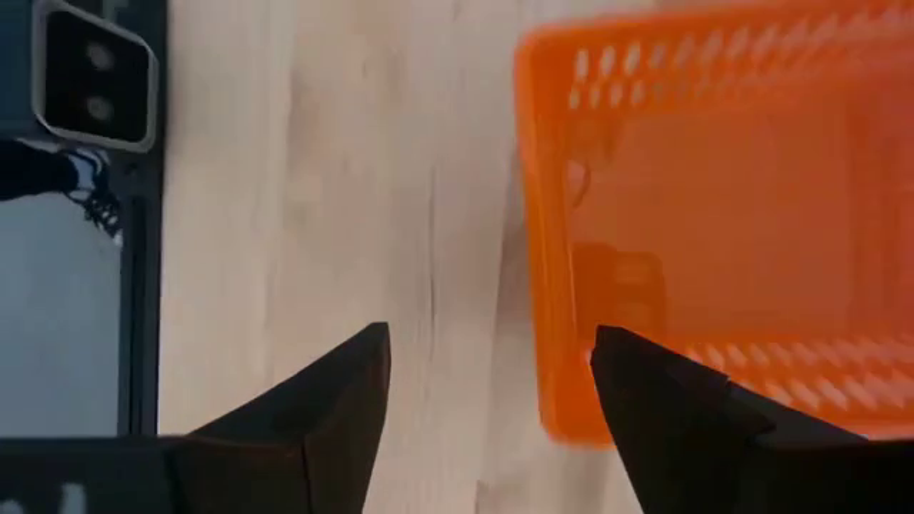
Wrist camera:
How far away is the orange basket at pixel (716, 120) from the hand's fingertips, in centimetres? Number only. 12.2
